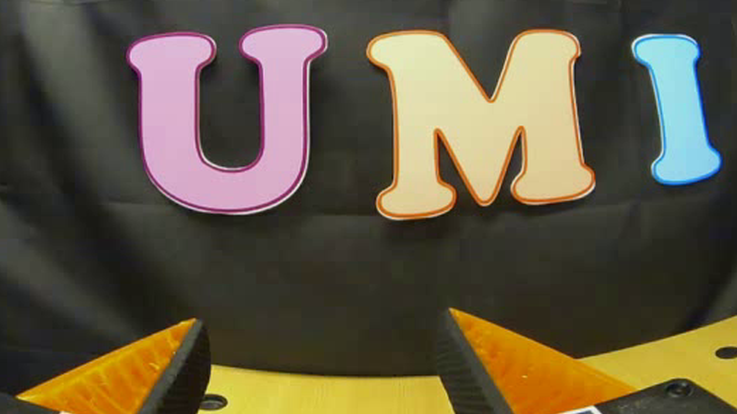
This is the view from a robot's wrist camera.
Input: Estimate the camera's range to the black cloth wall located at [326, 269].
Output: 0.614 metres.
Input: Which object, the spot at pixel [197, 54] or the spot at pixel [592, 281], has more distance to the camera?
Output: The spot at pixel [592, 281].
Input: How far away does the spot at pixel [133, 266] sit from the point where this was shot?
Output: 0.598 metres.
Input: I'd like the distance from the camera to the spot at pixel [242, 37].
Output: 0.549 metres.
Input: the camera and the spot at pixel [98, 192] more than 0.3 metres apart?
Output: Yep.
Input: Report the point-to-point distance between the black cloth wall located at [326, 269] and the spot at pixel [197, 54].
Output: 0.378 metres.
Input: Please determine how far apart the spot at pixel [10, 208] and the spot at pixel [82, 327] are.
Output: 0.249 metres.
